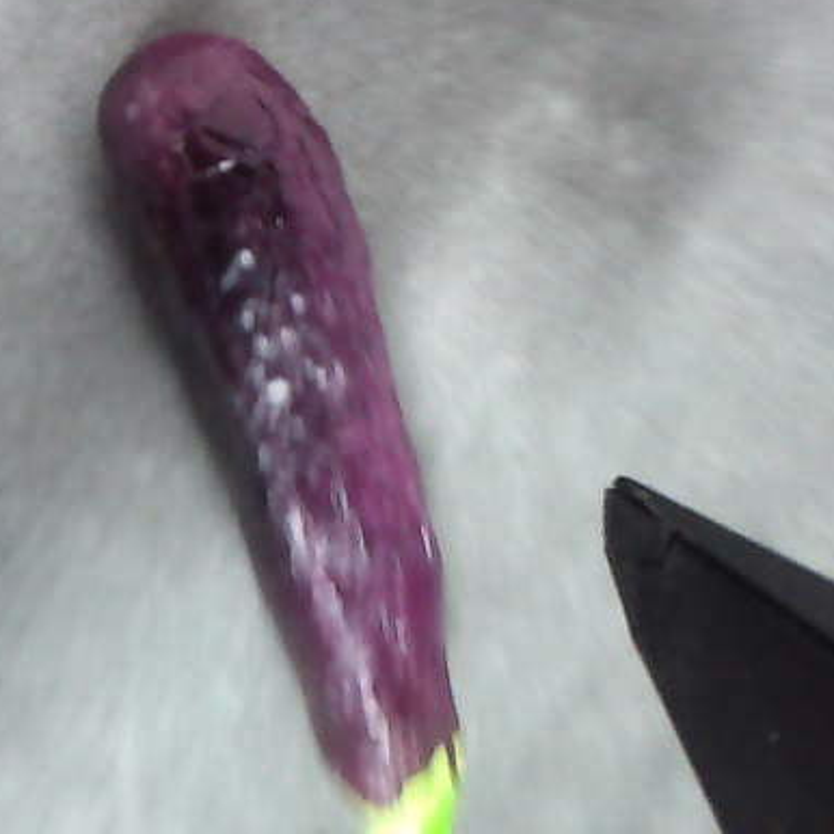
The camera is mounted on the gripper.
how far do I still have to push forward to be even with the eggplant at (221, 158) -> The eggplant at (221, 158) is 5.0 cm ahead.
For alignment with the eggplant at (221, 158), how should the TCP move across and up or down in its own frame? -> You'd move 0.9 cm to the left and 3.9 cm up.
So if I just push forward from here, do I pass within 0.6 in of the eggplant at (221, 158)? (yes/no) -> No.
